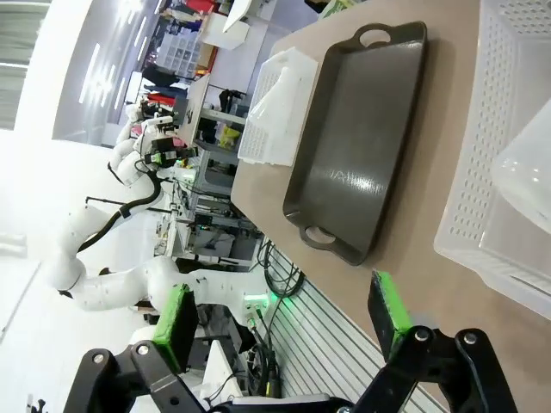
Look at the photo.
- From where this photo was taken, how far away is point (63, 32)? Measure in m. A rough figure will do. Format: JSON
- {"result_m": 3.1}
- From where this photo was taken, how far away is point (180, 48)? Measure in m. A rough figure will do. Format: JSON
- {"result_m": 5.9}
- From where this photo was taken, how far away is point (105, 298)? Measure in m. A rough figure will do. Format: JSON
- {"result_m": 0.8}
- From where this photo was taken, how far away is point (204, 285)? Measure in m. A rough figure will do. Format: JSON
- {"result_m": 0.9}
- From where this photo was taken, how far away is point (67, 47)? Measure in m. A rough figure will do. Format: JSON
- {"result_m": 3.2}
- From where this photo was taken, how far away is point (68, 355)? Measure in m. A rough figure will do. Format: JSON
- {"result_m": 2.6}
